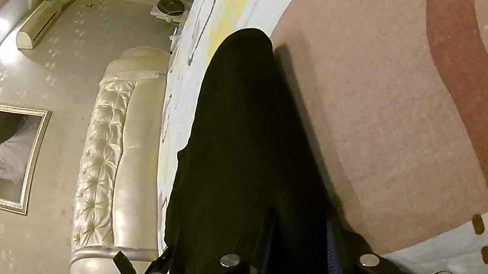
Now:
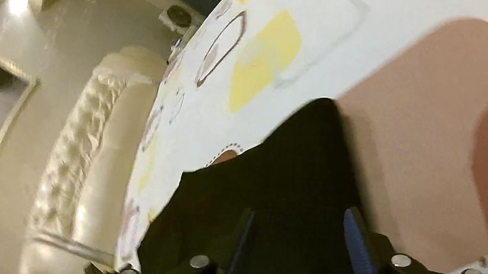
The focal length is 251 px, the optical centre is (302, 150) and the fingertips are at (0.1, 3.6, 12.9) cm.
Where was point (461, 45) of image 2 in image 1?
out of view
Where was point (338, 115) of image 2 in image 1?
[273, 49]
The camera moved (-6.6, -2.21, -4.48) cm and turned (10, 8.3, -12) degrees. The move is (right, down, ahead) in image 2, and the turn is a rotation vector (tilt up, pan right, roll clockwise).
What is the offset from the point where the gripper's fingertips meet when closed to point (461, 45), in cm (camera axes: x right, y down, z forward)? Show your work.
Match in image 1: out of view, so can't triangulate
Depth by eye: about 16.0 cm
Right of the camera: about 12.9 cm
Down from the camera: about -8.5 cm
From the fingertips = (right, down, depth) - fingertips = (12.9, -8.5, 16.0) - (0.1, 3.6, 12.9) = (12.8, -12.1, 3.1) cm
Between the fingers? no
